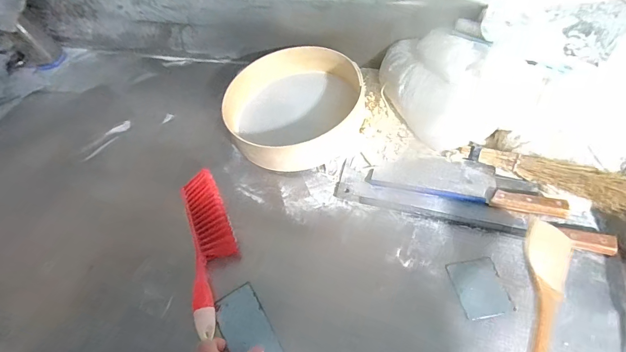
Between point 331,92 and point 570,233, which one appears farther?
point 331,92

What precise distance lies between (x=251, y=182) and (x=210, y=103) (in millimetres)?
289

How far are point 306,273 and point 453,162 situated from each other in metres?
0.352

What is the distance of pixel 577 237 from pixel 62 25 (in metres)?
1.347

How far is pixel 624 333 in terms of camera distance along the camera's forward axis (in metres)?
0.501

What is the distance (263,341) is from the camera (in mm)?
520

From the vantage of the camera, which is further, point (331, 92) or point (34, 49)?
point (34, 49)

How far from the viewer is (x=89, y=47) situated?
1.041 meters

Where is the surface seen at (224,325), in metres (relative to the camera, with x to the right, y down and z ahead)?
(-0.138, 0.234, 0.540)

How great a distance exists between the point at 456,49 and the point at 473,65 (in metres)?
0.057

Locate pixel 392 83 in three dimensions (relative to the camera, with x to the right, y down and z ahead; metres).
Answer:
(0.164, -0.193, 0.716)

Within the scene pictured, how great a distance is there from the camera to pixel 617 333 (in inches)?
19.69

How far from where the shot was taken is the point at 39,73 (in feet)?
3.309

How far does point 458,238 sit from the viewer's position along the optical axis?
59.5 centimetres

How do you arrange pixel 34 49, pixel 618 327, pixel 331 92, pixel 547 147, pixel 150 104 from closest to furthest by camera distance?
pixel 618 327 → pixel 547 147 → pixel 331 92 → pixel 150 104 → pixel 34 49

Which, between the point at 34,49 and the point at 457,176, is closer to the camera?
the point at 457,176

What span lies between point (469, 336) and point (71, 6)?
1226mm

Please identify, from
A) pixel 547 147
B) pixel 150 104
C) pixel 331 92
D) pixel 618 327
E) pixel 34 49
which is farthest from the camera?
pixel 34 49

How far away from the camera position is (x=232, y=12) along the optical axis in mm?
819

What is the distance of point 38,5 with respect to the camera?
3.071 feet

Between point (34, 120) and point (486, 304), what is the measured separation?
40.73 inches

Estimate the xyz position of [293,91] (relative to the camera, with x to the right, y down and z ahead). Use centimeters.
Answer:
(-4.7, -20.2, 82.0)

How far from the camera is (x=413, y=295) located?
545mm
